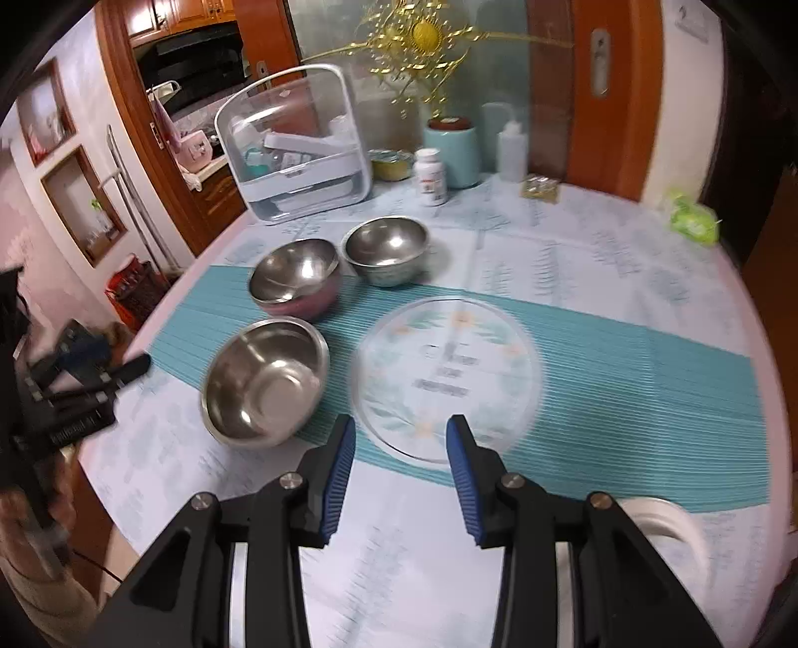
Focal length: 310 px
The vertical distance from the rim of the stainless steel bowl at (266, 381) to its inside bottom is 4.9 centimetres.
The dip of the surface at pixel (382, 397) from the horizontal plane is 1 degree.
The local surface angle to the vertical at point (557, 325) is 90 degrees.
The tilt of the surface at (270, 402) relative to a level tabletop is 4 degrees.
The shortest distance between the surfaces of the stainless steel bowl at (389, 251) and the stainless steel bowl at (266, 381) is 8.5 centimetres.
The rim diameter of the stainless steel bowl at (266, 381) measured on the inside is 13.8 centimetres.
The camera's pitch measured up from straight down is 40 degrees.
